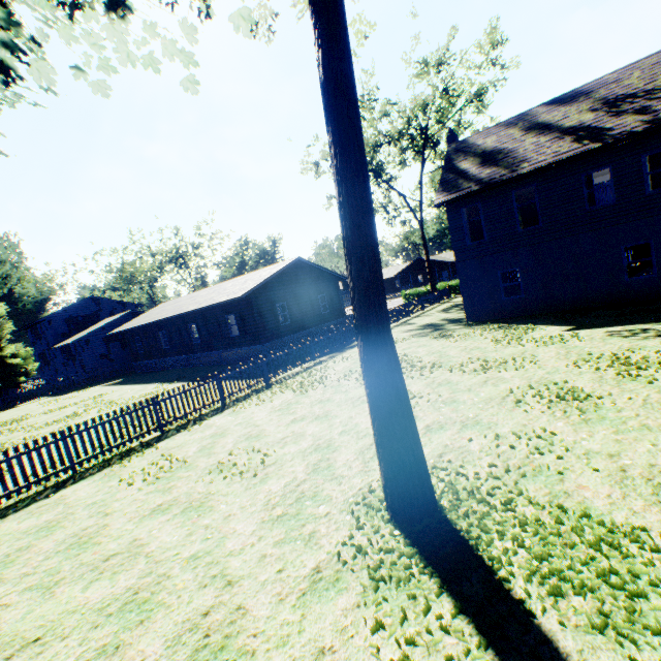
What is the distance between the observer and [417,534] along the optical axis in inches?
167

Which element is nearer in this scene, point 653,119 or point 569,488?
point 569,488

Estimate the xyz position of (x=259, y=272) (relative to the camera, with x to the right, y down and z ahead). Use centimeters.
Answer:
(-573, -472, 2675)

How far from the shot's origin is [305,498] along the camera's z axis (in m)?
5.59

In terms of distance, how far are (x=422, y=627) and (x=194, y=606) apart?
2654 millimetres

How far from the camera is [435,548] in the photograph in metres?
3.90

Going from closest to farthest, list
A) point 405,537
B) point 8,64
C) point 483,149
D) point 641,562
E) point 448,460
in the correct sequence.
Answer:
point 641,562 < point 405,537 < point 448,460 < point 8,64 < point 483,149

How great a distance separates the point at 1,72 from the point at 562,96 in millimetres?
24219

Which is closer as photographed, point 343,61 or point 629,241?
point 343,61

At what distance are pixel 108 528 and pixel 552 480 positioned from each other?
293 inches

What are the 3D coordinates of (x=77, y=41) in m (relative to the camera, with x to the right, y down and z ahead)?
(-5.90, -6.75, 7.73)

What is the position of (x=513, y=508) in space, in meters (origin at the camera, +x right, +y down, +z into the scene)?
(2.36, 2.29, 4.25)

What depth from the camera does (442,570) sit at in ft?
12.0

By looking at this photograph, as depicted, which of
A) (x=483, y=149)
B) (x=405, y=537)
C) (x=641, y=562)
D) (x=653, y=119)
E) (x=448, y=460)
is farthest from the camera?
(x=483, y=149)

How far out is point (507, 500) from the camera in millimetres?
4398

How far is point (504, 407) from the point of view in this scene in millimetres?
7281

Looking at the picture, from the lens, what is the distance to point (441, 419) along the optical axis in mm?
7383

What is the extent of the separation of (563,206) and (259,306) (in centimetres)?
1771

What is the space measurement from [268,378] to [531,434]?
11223 mm

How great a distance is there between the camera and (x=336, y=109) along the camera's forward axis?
3.90 m

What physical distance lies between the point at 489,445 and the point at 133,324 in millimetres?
33002

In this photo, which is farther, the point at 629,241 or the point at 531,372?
the point at 629,241

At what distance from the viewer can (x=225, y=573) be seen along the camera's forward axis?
4320 mm
